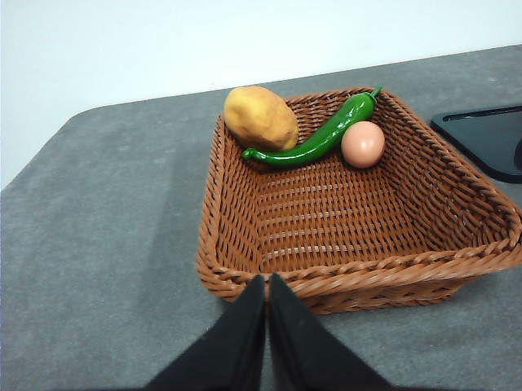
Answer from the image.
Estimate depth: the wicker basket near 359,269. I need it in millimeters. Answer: 199 millimeters
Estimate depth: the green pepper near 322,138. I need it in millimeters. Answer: 393 millimeters
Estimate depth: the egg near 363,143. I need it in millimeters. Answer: 360 millimeters
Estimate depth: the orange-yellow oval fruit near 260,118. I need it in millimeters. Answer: 357 millimeters
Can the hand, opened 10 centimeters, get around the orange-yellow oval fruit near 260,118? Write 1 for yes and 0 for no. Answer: 1
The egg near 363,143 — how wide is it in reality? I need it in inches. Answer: 1.7 inches
